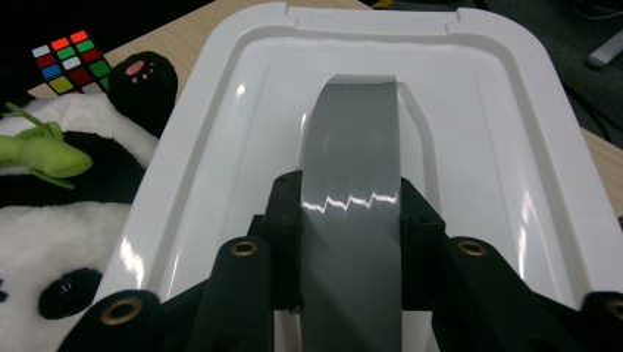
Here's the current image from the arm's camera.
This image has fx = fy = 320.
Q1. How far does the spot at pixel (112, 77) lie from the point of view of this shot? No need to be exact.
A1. Close to 217 mm.

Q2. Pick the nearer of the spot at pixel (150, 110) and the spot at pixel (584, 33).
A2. The spot at pixel (150, 110) is nearer the lens.

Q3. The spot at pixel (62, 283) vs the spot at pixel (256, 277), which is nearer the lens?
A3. Going with the spot at pixel (256, 277).

